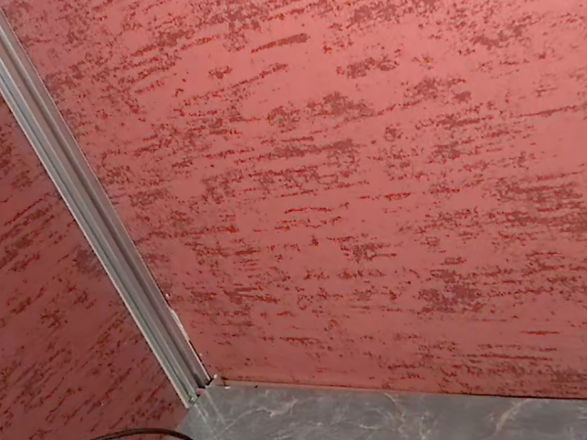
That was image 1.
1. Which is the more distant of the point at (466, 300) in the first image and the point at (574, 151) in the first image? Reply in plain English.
In terms of distance to the camera, between the point at (466, 300) in the first image and the point at (574, 151) in the first image the larger belongs to the point at (466, 300) in the first image.
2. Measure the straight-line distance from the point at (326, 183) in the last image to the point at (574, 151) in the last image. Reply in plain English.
distance from the point at (326, 183) in the last image to the point at (574, 151) in the last image is roughly 23.8 cm
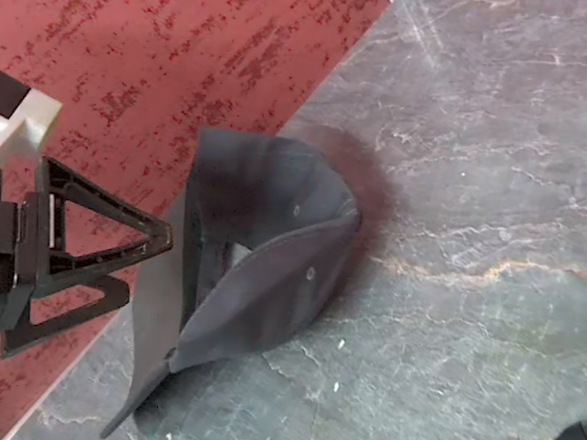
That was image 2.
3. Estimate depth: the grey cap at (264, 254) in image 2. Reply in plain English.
The depth of the grey cap at (264, 254) in image 2 is 39.7 cm.
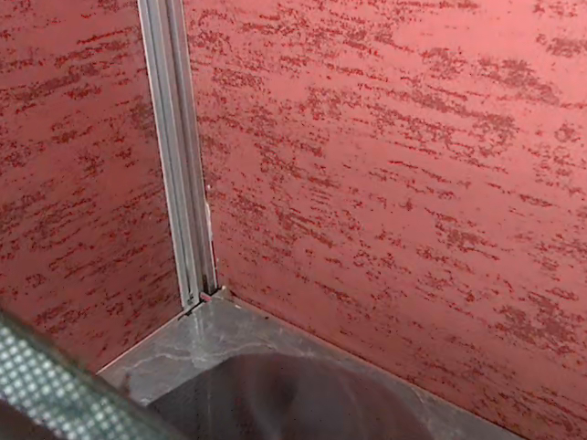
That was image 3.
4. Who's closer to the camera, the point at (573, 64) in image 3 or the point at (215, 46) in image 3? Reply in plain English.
Weighing the point at (573, 64) in image 3 against the point at (215, 46) in image 3 for camera distance, the nearer is the point at (573, 64) in image 3.
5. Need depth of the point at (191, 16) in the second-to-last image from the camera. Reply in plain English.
The point at (191, 16) in the second-to-last image sits 62.4 cm from the camera.
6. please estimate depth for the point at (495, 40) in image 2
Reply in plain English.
From the lens, the point at (495, 40) in image 2 is about 53.2 cm away.
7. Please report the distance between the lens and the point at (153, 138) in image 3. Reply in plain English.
In camera coordinates, the point at (153, 138) in image 3 has a depth of 72.5 cm.
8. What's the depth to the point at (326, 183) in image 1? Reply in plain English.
The depth of the point at (326, 183) in image 1 is 60.4 cm.
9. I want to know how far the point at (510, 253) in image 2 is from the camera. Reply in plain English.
The point at (510, 253) in image 2 sits 39.3 cm from the camera.
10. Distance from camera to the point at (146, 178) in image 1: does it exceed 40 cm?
Yes.
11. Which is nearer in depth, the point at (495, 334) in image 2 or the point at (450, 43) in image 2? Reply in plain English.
Of the point at (450, 43) in image 2 and the point at (495, 334) in image 2, the one nearer the lens is the point at (495, 334) in image 2.
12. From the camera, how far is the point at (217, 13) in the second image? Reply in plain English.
The z-distance from the camera to the point at (217, 13) in the second image is 63.7 cm.
